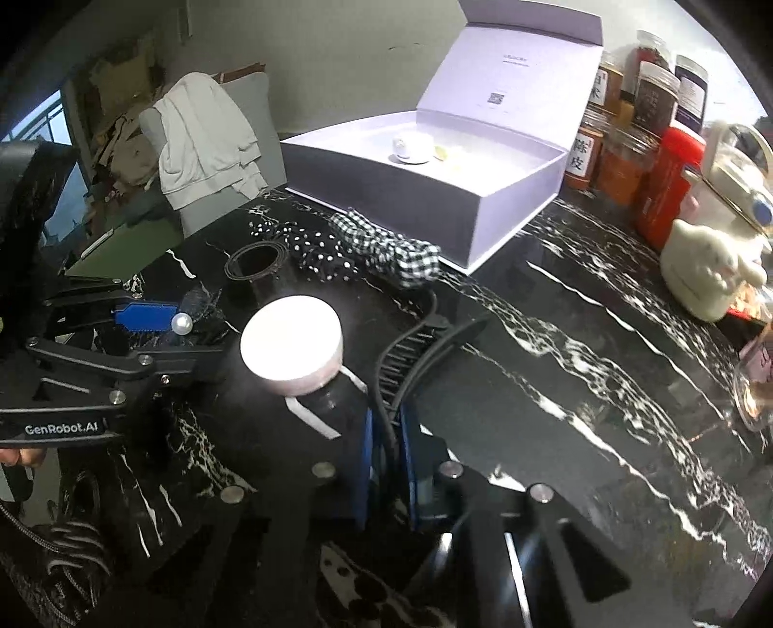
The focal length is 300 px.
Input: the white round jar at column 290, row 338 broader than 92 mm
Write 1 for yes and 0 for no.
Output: 0
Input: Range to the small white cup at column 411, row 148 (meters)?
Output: 0.293 m
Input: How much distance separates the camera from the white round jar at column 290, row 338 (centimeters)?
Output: 13.4 cm
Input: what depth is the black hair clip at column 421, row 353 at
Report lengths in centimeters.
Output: 14.5 cm
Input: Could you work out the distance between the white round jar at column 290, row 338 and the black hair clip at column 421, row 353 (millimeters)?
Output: 63 mm
